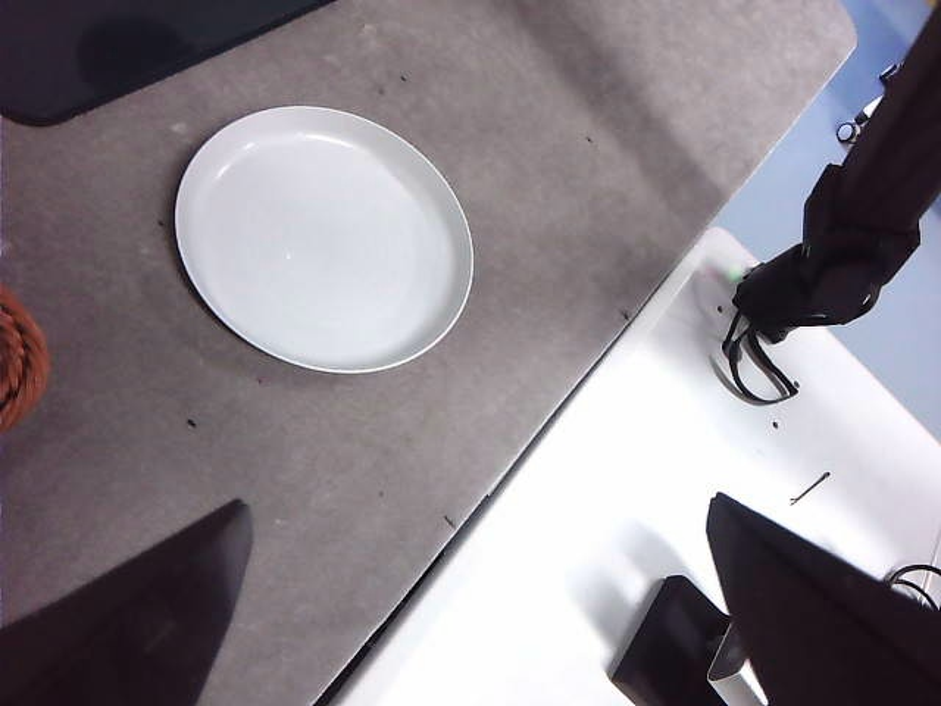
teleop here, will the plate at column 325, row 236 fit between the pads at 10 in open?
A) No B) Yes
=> B
